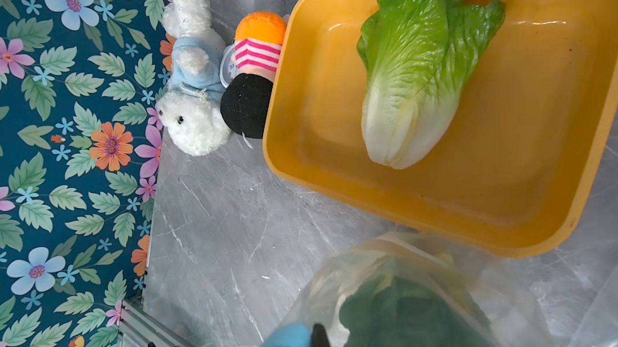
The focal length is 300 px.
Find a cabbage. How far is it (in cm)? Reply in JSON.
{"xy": [425, 39], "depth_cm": 28.4}
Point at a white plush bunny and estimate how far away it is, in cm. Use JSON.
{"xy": [189, 103], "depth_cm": 49.9}
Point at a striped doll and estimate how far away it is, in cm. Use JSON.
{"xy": [260, 33], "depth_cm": 40.7}
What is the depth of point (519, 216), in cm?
31.0
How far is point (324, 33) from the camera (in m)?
0.441
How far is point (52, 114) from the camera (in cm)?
58.2
